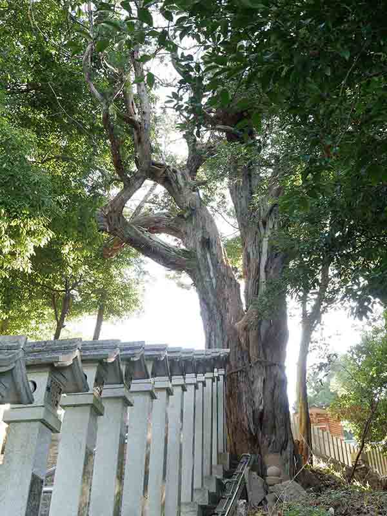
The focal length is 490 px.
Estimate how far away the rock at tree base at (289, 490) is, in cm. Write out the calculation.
Edge pixels: (267, 498), (305, 490)
True span ≈ 40.6 cm
Span in pixels = √((305 − 267)² + (498 − 490)²) = 39 px
Distance from the camera = focal length × true span ÷ span in pixels = 490 × 40.6 ÷ 39 = 510.1 cm
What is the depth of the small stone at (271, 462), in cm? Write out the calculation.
Edge pixels: (264, 461), (281, 461)
True span ≈ 21.8 cm
Span in pixels = 281 − 264 = 17 px
Distance from the camera = focal length × true span ÷ span in pixels = 490 × 21.8 ÷ 17 = 628.4 cm
